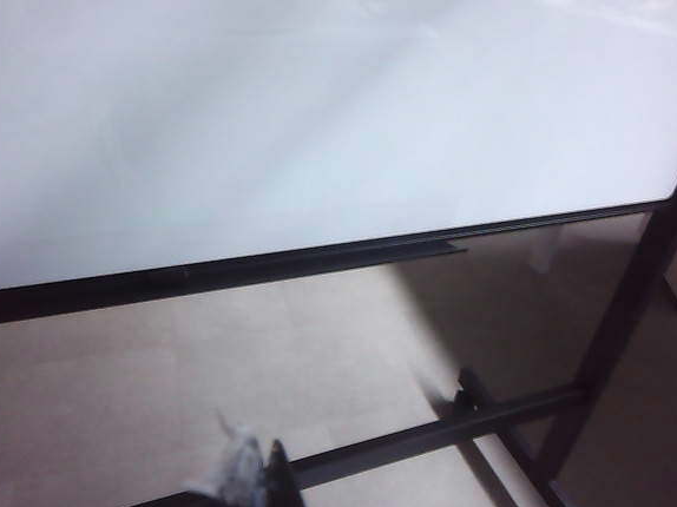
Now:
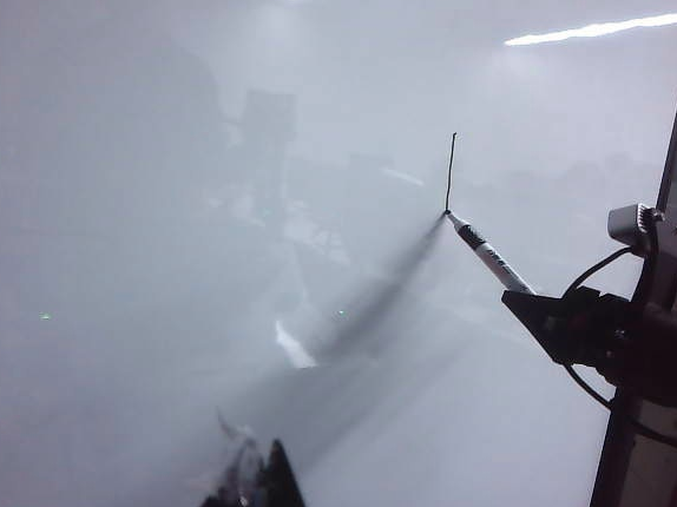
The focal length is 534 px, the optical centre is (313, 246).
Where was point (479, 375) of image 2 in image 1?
out of view
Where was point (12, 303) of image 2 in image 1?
out of view
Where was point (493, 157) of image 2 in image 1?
out of view
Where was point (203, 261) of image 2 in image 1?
out of view
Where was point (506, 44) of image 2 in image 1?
out of view
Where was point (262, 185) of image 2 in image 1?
out of view
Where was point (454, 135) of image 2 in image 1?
out of view
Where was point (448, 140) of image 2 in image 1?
out of view
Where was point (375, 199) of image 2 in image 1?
out of view
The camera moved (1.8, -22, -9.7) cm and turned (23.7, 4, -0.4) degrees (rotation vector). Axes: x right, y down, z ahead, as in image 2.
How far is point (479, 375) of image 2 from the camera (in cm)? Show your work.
In image 1: out of view, so can't triangulate
Estimated depth ≈ 56.2 cm
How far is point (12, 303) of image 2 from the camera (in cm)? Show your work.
In image 1: out of view, so can't triangulate
Estimated depth ≈ 32.1 cm
